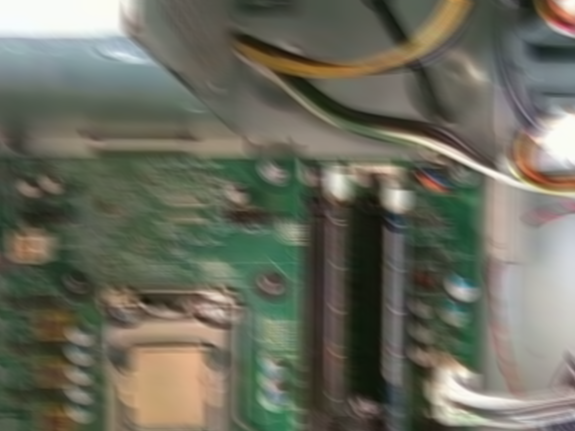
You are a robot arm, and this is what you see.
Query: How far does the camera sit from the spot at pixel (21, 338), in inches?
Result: 9.1 inches
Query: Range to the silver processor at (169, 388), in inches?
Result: 8.8 inches
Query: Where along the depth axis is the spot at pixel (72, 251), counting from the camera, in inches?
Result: 9.0 inches
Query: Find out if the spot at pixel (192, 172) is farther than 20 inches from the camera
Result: no
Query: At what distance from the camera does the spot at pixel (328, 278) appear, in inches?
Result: 8.6 inches
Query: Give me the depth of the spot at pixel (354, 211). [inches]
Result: 8.3 inches
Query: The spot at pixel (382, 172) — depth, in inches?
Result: 8.2 inches
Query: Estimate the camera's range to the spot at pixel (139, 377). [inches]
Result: 8.8 inches
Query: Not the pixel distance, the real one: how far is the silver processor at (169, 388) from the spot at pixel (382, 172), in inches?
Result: 4.5 inches
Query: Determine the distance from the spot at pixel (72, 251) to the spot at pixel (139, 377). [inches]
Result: 2.2 inches
